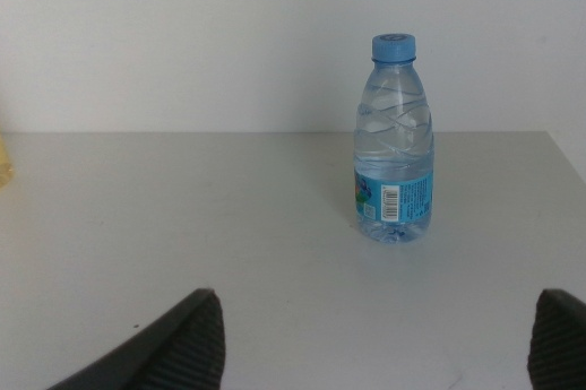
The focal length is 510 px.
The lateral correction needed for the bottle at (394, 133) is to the right.
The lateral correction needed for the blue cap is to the right.
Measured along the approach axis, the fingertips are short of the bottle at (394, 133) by 26 centimetres.
